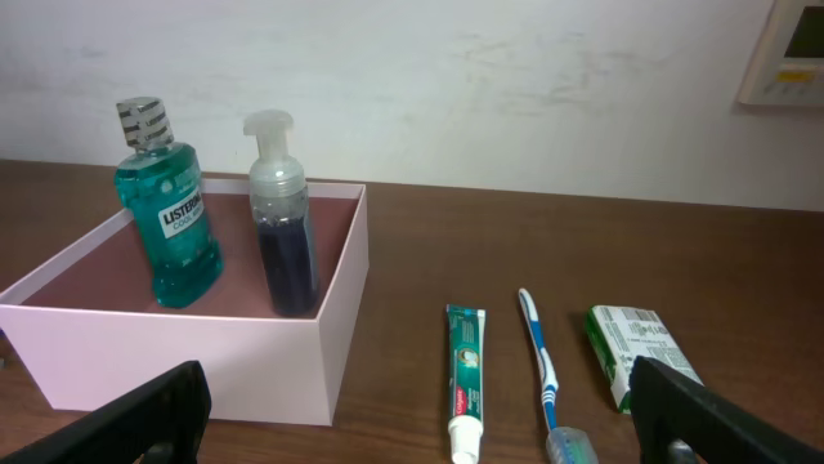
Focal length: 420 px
If image x increased to the left instead, would the x of the teal Listerine mouthwash bottle located at [159, 173] minus the x of the toothpaste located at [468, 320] be negative or positive?
positive

Suppose a pointer is wrongly resting on the teal Listerine mouthwash bottle located at [159, 173] instead of the toothpaste. To fix it, should it slide left or right in the picture?
right

